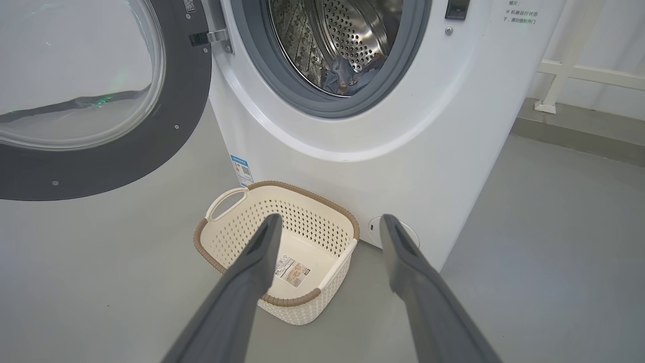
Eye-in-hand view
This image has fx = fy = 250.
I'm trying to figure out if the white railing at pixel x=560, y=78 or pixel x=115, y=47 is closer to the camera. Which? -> Pixel x=115, y=47
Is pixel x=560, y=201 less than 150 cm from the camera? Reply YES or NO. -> YES
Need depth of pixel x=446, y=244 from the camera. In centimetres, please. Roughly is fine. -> About 41 cm
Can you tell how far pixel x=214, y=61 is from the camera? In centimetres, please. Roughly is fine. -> About 46 cm
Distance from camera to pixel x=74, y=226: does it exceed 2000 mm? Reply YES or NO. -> NO
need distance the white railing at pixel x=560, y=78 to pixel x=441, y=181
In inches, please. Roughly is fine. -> About 30 in
